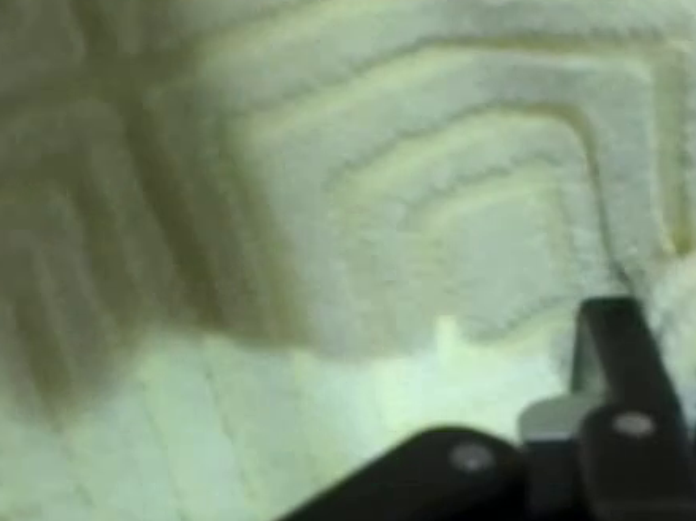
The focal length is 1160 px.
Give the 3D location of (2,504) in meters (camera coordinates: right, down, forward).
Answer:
(-0.054, 0.039, 0.189)

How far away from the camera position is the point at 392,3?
16.5 centimetres

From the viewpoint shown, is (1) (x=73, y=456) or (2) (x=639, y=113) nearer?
(2) (x=639, y=113)

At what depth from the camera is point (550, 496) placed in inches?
4.68

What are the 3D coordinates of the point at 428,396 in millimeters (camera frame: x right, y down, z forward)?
(13, 21, 179)

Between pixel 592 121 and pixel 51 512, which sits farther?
pixel 51 512

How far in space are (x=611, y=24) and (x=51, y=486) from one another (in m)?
0.11

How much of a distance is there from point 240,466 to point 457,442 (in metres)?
0.07

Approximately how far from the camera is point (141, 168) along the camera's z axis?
6.88 inches

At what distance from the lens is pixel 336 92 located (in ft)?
0.55

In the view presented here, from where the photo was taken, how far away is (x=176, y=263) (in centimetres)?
17.8

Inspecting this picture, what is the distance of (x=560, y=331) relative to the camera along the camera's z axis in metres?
0.17

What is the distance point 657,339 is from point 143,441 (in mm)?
81

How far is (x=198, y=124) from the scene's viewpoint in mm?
171

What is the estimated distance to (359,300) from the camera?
0.573 ft

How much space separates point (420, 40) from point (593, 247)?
3.9cm

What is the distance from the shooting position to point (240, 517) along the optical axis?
186 mm

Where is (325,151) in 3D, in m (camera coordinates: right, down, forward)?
(-0.003, -0.016, 0.170)

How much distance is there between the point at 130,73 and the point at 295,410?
2.20 inches

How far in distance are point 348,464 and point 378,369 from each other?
16 mm
